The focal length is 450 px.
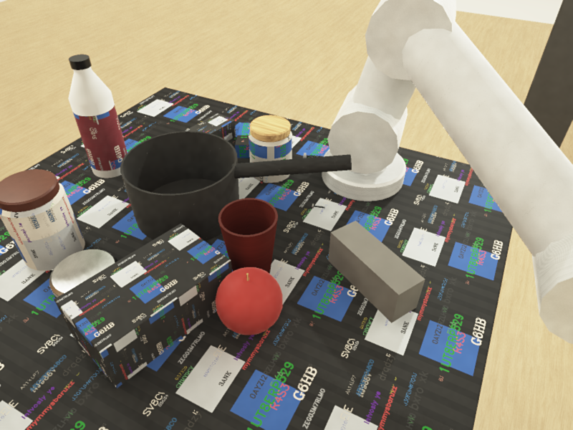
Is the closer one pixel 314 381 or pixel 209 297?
pixel 314 381

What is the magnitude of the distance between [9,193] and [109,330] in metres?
0.236

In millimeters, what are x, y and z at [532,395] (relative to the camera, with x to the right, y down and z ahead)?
(764, 561, 1391)

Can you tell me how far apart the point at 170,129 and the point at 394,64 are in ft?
1.644

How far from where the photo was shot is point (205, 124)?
0.861m

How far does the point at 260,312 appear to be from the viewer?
1.645 feet

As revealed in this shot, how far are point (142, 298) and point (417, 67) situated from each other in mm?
433

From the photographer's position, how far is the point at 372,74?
0.641 m

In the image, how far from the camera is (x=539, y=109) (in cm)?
196.9

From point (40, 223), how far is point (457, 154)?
2271mm

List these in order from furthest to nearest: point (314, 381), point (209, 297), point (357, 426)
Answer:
point (209, 297) → point (314, 381) → point (357, 426)

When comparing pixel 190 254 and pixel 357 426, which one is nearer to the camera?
pixel 357 426

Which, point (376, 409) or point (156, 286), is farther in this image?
point (156, 286)

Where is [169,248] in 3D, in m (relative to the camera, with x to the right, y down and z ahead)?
(-0.146, 0.041, 0.557)

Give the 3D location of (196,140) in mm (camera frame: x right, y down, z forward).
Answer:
(-147, -123, 734)

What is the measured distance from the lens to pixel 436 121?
2716 mm

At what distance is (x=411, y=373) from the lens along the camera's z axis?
1.662 ft

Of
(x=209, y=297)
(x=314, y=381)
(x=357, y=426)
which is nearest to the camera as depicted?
(x=357, y=426)

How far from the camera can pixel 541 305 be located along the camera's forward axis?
42.7 centimetres

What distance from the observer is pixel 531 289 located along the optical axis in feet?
5.635

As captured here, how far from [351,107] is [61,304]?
0.469 m

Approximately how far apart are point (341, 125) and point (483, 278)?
29.7 centimetres

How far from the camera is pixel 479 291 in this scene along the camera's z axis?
23.53 inches
